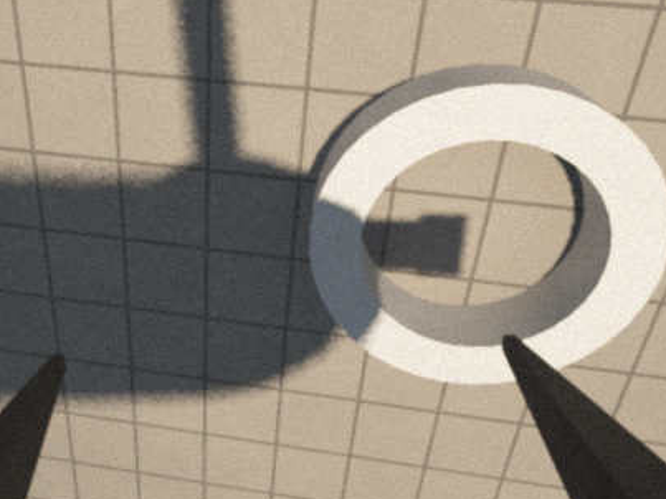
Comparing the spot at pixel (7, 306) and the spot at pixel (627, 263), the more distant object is the spot at pixel (7, 306).
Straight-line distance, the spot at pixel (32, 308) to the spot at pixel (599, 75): 23.3 cm.
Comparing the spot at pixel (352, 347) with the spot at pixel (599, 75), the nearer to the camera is the spot at pixel (599, 75).
